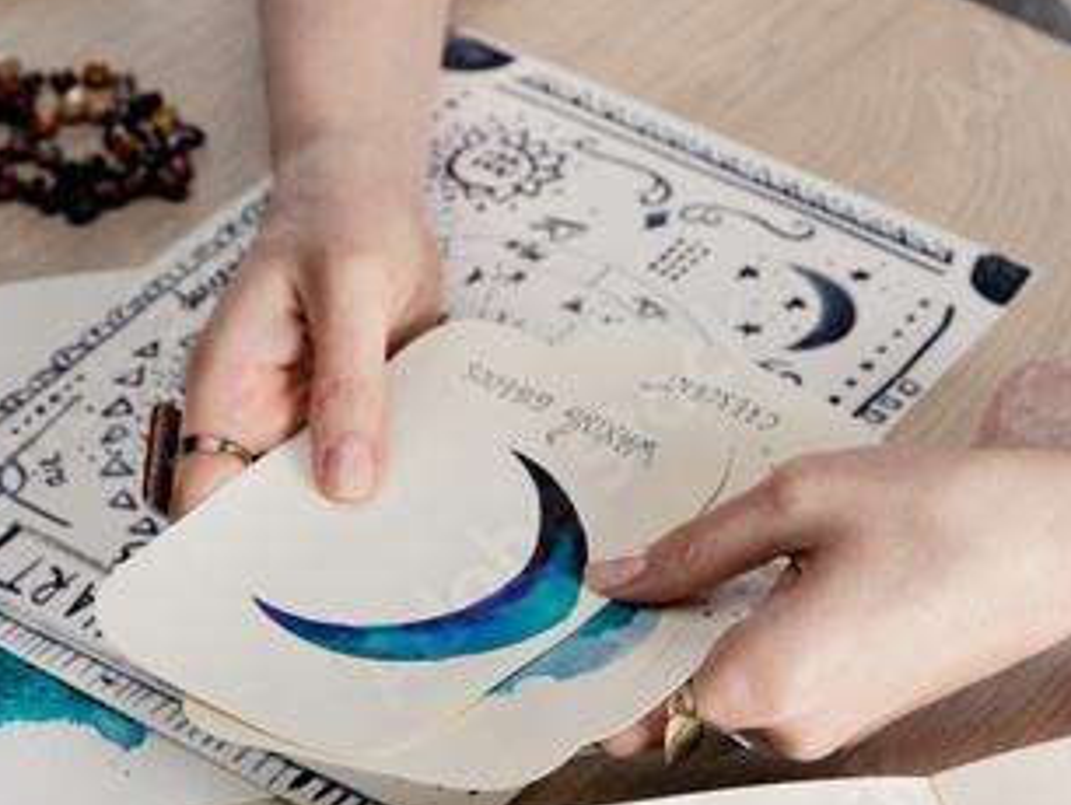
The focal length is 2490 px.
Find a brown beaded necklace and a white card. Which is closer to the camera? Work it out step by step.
Brown beaded necklace: at (36, 131), depth ≈ 89.0 cm
White card: at (414, 547), depth ≈ 72.6 cm
Compare the depths: 72.6 < 89.0
Closer to the camera: white card
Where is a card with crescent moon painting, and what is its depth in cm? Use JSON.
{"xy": [593, 642], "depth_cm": 70.3}
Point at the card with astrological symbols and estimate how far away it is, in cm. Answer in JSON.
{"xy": [509, 260], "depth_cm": 84.5}
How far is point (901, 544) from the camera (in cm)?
67.7
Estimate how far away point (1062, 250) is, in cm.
84.4
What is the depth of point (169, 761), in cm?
71.7
